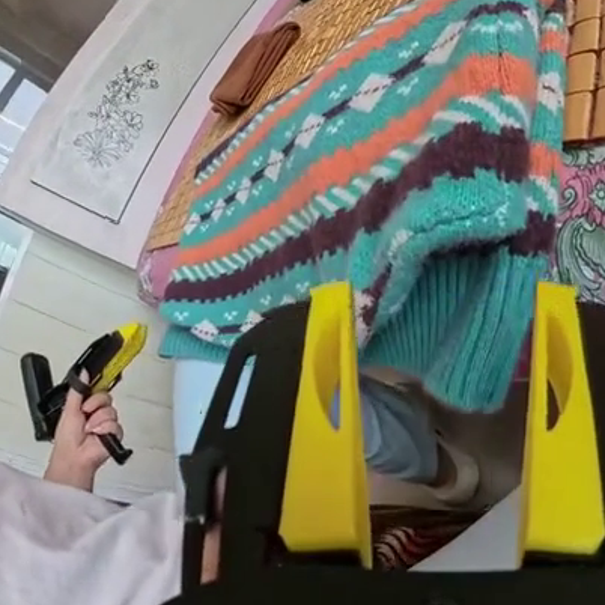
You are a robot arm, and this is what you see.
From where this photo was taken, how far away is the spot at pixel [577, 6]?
22.8 centimeters.
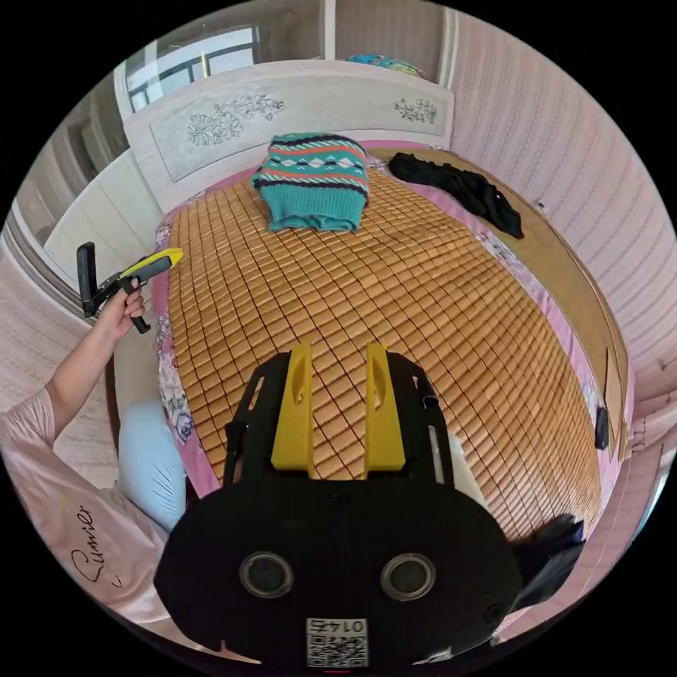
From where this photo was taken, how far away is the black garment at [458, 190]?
54.6 centimeters.
